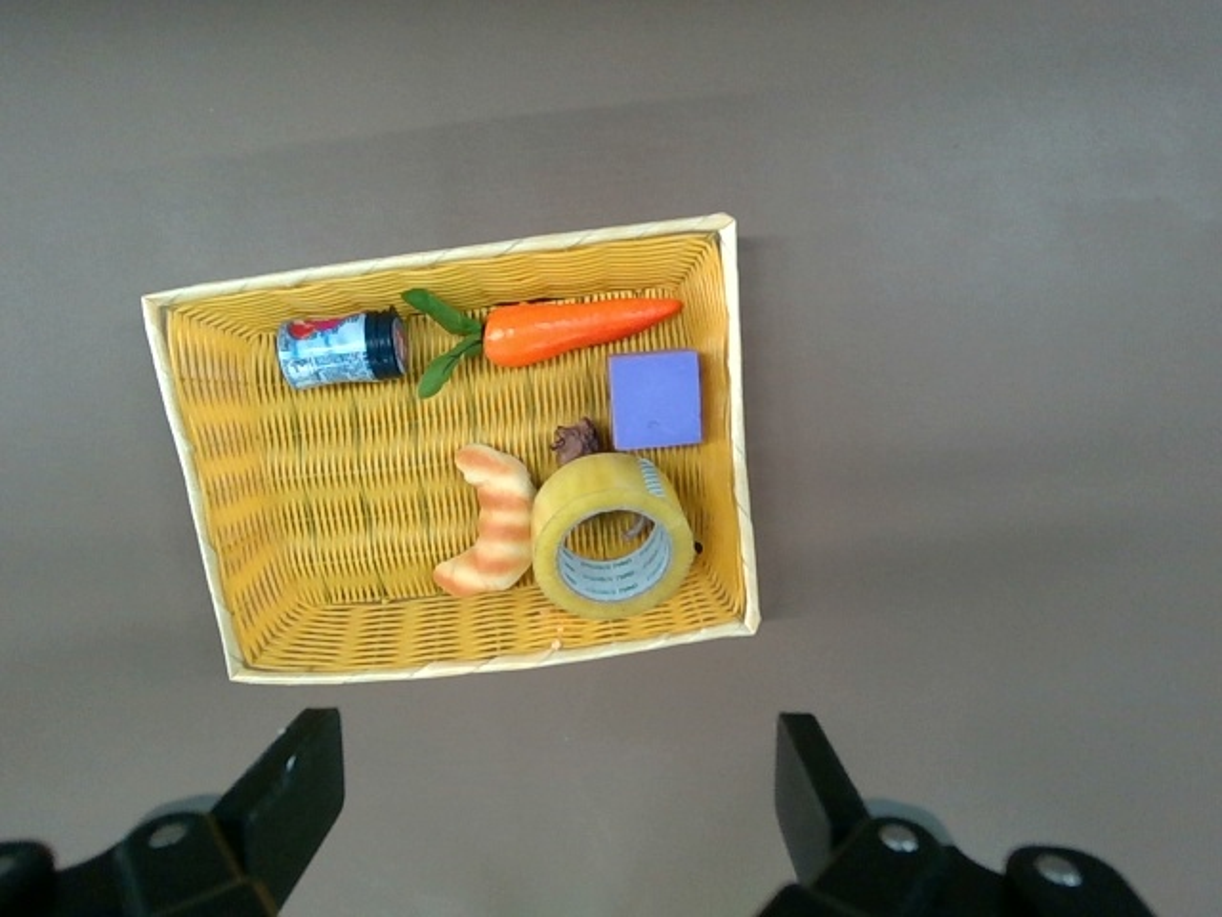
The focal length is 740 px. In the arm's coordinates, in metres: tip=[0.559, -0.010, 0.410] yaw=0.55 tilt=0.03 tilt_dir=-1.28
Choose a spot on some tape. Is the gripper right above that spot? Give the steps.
Tape: at (608, 482)
Where the gripper would land: (598, 476)
Offset right in the image: about 0.006 m
Offset up in the image: about -0.004 m
Image right, in the arm's axes = (cos(yaw), sin(yaw)) = (cos(0.55), sin(0.55)) = (0.853, 0.523)
Image up, in the arm's axes = (-sin(yaw), cos(yaw)) = (-0.523, 0.853)
Move = offset right * image right + offset up * image up = 0.006 * (0.853, 0.523) + (-0.004) * (-0.523, 0.853) = (0.007, 0.000) m
New position = tip + move = (0.559, -0.010) + (0.007, 0.000) = (0.566, -0.010) m
Length of the move = sqrt(0.007^2 + 0.000^2) = 0.007 m
Lined up (within 0.02 m)? 0.007 < 0.02, so yes
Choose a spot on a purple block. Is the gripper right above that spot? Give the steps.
Purple block: at (655, 386)
Where the gripper would land: (598, 476)
Offset right in the image: about 0.038 m
Offset up in the image: about 0.059 m
Image right, in the arm's axes = (cos(yaw), sin(yaw)) = (cos(0.55), sin(0.55)) = (0.853, 0.523)
Image up, in the arm's axes = (-sin(yaw), cos(yaw)) = (-0.523, 0.853)
Move = offset right * image right + offset up * image up = 0.038 * (0.853, 0.523) + 0.059 * (-0.523, 0.853) = (0.002, 0.070) m
New position = tip + move = (0.559, -0.010) + (0.002, 0.070) = (0.561, 0.060) m
Length of the move = sqrt(0.002^2 + 0.070^2) = 0.070 m
Lined up (within 0.02 m)? 0.070 >= 0.02, so no
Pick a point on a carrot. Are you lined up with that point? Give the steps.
Carrot: at (527, 333)
Where the gripper would land: (598, 476)
Offset right in the image: about -0.050 m
Offset up in the image: about 0.095 m
Image right, in the arm's axes = (cos(yaw), sin(yaw)) = (cos(0.55), sin(0.55)) = (0.853, 0.523)
Image up, in the arm's axes = (-sin(yaw), cos(yaw)) = (-0.523, 0.853)
Move = offset right * image right + offset up * image up = -0.050 * (0.853, 0.523) + 0.095 * (-0.523, 0.853) = (-0.092, 0.055) m
New position = tip + move = (0.559, -0.010) + (-0.092, 0.055) = (0.467, 0.045) m
Length of the move = sqrt((-0.092)^2 + 0.055^2) = 0.107 m
Lined up (within 0.02 m)? 0.107 >= 0.02, so no
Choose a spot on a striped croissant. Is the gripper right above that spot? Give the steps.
Striped croissant: at (493, 562)
Where the gripper would land: (598, 476)
Offset right in the image: about -0.079 m
Offset up in the image: about -0.070 m
Image right, in the arm's axes = (cos(yaw), sin(yaw)) = (cos(0.55), sin(0.55)) = (0.853, 0.523)
Image up, in the arm's axes = (-sin(yaw), cos(yaw)) = (-0.523, 0.853)
Move = offset right * image right + offset up * image up = -0.079 * (0.853, 0.523) + (-0.070) * (-0.523, 0.853) = (-0.031, -0.101) m
New position = tip + move = (0.559, -0.010) + (-0.031, -0.101) = (0.528, -0.111) m
Length of the move = sqrt((-0.031)^2 + (-0.101)^2) = 0.106 m
Lined up (within 0.02 m)? 0.106 >= 0.02, so no
